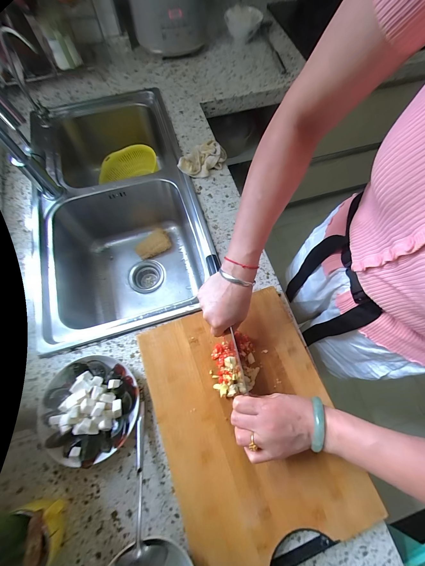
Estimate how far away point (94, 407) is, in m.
0.376
